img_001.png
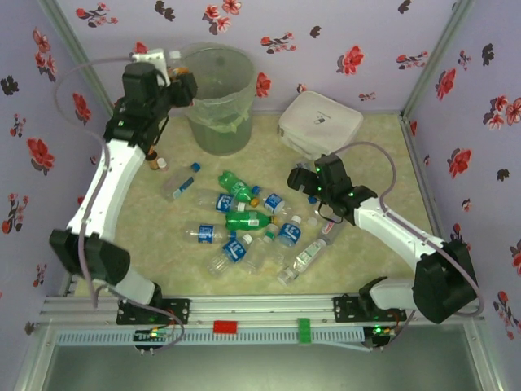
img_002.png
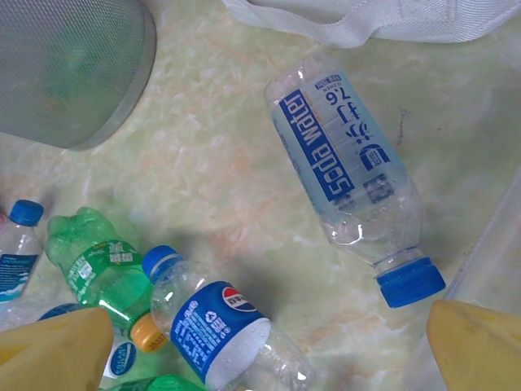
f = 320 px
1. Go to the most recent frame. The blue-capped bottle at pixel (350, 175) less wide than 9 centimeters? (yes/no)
Yes.
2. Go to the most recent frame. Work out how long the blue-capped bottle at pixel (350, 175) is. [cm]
16 centimeters.
